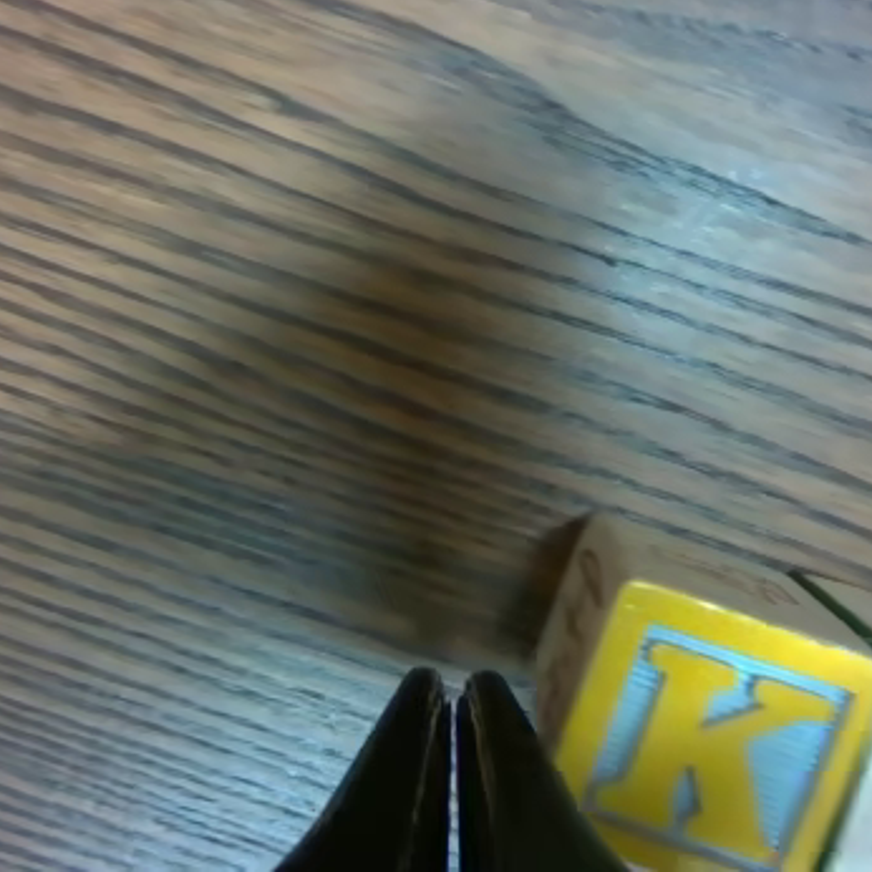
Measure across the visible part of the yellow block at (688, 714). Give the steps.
Real span ≈ 3.0 cm
Edges: (568, 681), (859, 762)
Apparent span = √((859 − 568)² + (762 − 681)²) = 302 px
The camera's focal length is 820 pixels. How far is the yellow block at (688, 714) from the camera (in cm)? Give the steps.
Depth = focal length × real span / apparent span = 820 × 3.0 / 302 = 8.1 cm
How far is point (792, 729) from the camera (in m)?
0.081
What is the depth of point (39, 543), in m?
0.117
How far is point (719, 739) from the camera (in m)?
0.082
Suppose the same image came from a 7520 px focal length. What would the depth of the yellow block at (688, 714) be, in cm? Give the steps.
Depth = focal length × real span / apparent span = 7520 × 3.0 / 302 = 74.7 cm
